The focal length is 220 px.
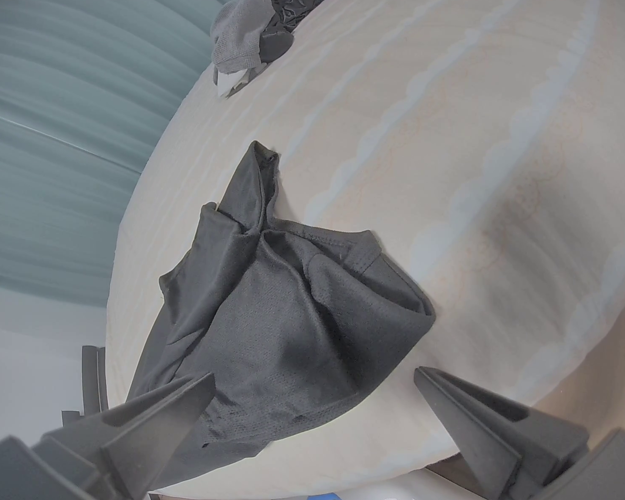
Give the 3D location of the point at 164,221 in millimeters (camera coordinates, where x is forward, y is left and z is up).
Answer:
(378, 289, 60)

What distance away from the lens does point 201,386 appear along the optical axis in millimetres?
74

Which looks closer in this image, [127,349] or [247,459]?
[247,459]

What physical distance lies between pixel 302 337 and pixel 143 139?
1702 mm

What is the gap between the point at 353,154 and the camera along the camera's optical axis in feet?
0.468

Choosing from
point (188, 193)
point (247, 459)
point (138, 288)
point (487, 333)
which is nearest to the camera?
point (487, 333)

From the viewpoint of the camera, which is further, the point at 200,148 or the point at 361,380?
the point at 200,148

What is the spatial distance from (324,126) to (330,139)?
1.9 cm

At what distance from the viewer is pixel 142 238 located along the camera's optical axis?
19.19 inches

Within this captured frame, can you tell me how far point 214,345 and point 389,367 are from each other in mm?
129

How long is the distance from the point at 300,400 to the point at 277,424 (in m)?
0.024

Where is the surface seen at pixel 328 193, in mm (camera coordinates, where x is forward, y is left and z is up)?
(146, -11, 38)

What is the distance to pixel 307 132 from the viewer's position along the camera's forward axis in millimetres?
179

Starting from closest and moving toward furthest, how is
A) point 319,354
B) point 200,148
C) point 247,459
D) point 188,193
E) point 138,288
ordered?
point 319,354
point 247,459
point 188,193
point 200,148
point 138,288

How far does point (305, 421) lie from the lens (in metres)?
0.096

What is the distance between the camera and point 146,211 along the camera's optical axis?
0.546 meters

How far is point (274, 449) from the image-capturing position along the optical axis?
11.4 centimetres

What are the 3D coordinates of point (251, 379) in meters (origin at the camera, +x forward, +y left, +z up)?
(0.120, 0.038, -0.080)

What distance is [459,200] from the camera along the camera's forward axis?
0.094 metres

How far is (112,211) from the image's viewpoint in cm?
129.3

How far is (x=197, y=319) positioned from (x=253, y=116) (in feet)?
0.817

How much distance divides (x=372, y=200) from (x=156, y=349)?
313mm

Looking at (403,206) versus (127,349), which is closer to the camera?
(403,206)
